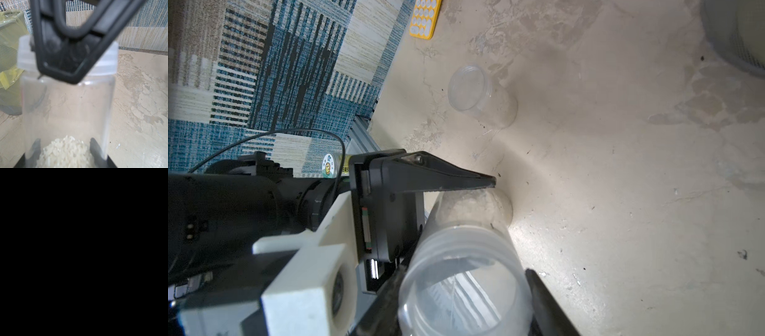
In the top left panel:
1. how far behind point column 147, row 161, depth-wise, is point column 134, row 78 (inches)? Format: JSON
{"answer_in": 6.6}
2. If you measured from the camera, would point column 118, row 63 or point column 137, row 90 be closer? Format: JSON
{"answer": "point column 137, row 90"}
3. Depth reading at point column 113, row 77 (inches)? Format: JSON
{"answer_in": 17.0}
4. Tell me how far into the scene point column 150, row 49 sits, measured from the camera. (in inches) Format: JSON
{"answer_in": 23.1}
5. distance from camera to point column 132, row 32 (inches)? Format: JSON
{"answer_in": 22.5}
6. What is the direct line distance between point column 134, row 78 and point column 118, row 63 (inches)? Format: JSON
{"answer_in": 4.0}
